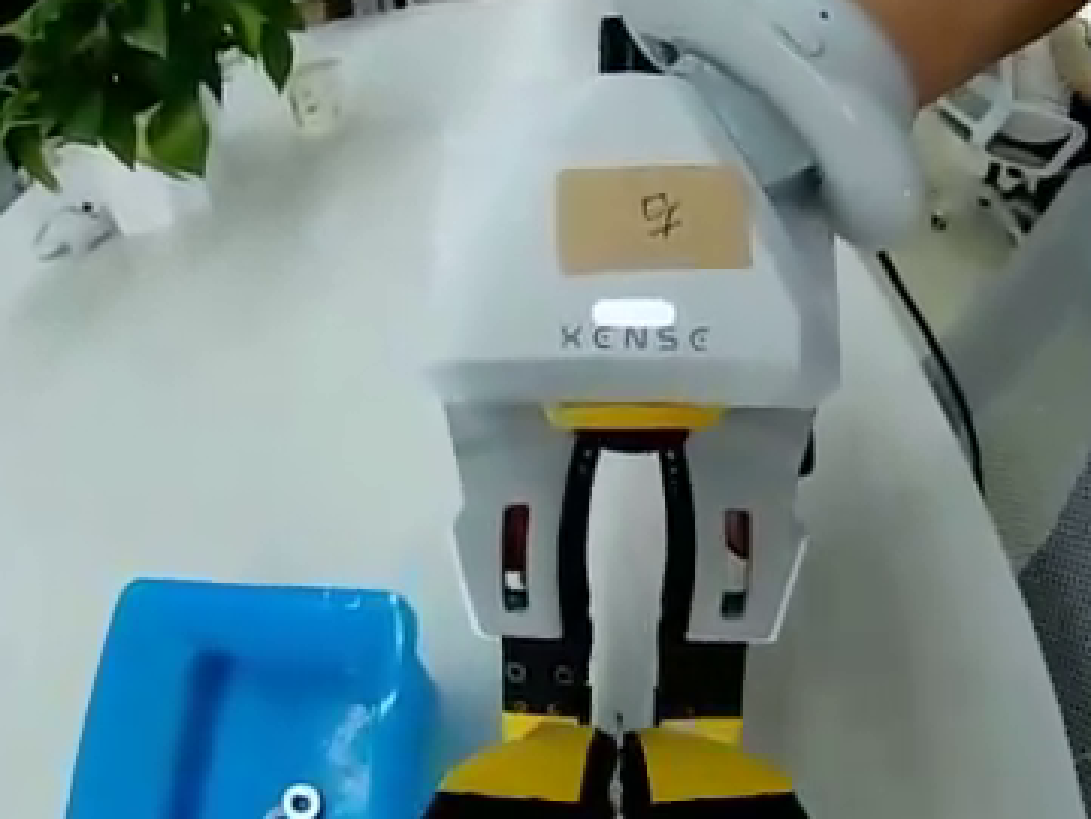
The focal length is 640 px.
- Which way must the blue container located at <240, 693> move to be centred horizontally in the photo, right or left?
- Right.
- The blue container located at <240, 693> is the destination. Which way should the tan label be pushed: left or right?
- Left.
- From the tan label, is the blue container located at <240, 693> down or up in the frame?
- Down.
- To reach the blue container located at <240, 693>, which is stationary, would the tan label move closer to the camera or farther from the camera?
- Farther.
